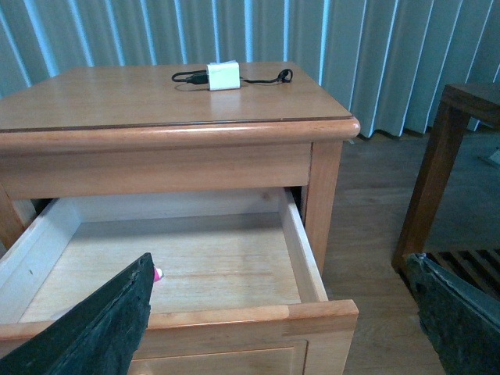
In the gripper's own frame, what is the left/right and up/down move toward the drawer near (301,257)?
Right by 5.1cm, down by 18.2cm

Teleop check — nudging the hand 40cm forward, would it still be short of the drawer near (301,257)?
No

